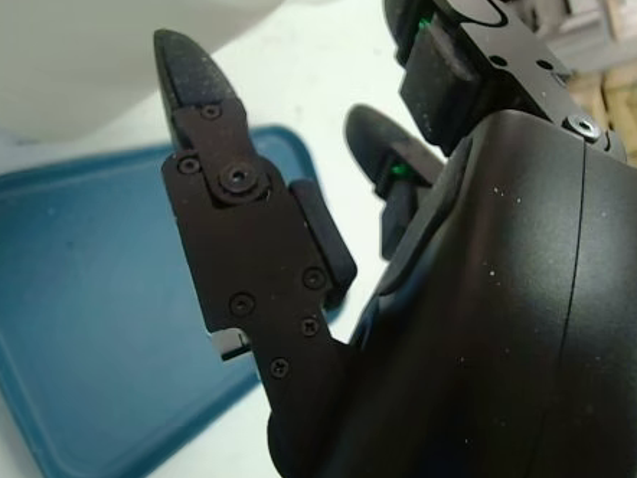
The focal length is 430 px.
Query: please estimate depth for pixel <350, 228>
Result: 37.2cm.
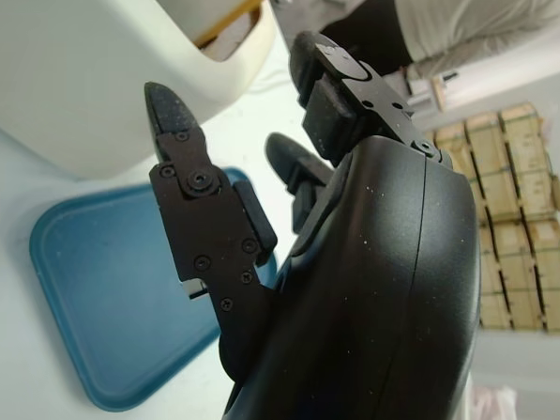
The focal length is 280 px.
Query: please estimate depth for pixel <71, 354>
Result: 18.0cm.
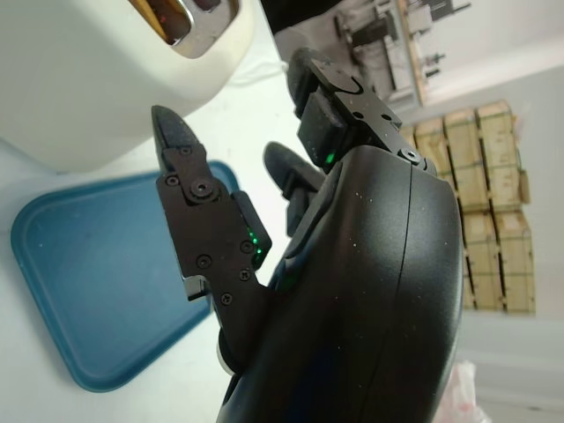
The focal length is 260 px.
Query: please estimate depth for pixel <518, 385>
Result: 286.3cm.
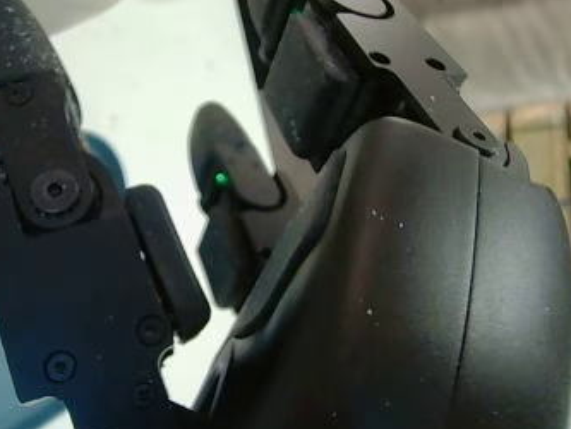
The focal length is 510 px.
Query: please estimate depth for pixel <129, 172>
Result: 34.7cm.
